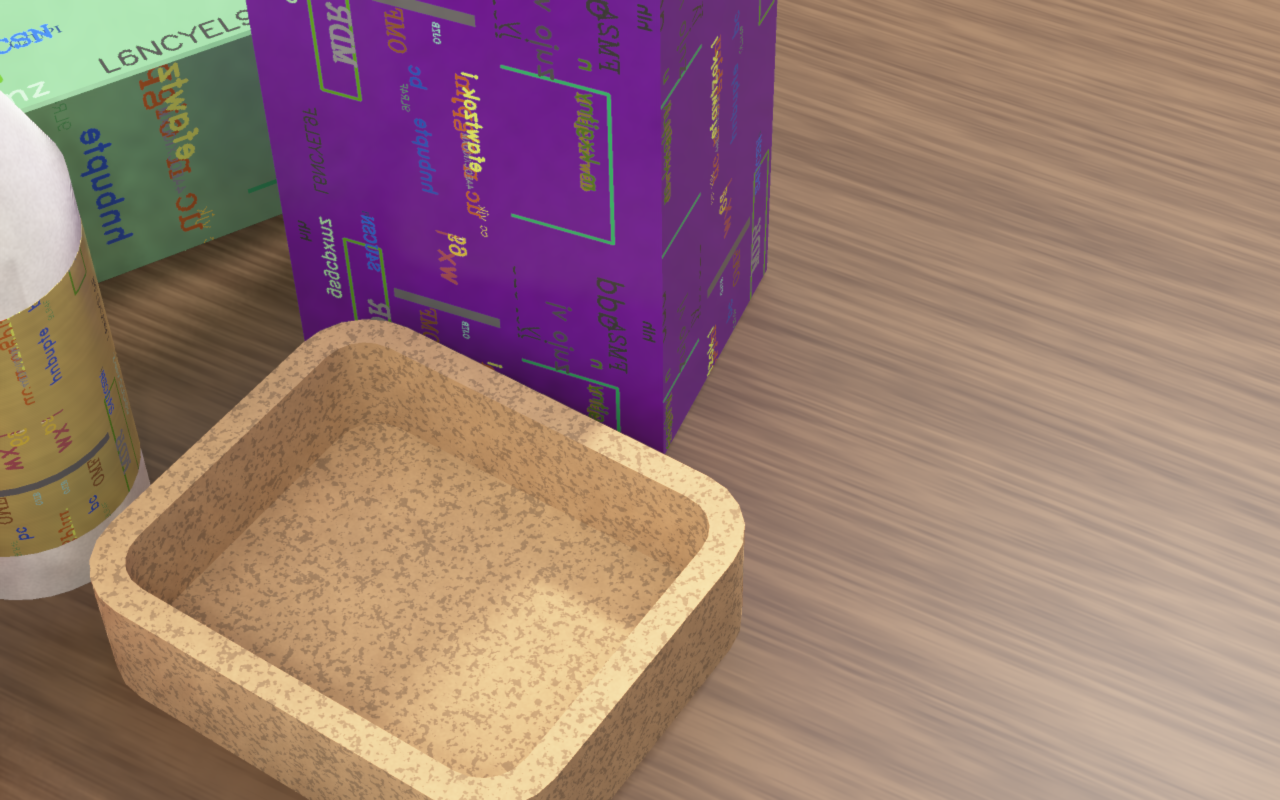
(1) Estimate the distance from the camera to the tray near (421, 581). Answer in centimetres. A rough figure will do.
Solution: I'd say 49 cm.
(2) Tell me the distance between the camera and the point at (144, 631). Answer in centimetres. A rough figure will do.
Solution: Looks like 45 cm.
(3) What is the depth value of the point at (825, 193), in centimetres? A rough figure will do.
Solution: 58 cm from the camera.
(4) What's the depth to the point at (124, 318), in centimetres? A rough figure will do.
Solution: Its depth is about 55 cm.
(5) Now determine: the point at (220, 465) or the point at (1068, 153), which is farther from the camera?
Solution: It's the point at (1068, 153).
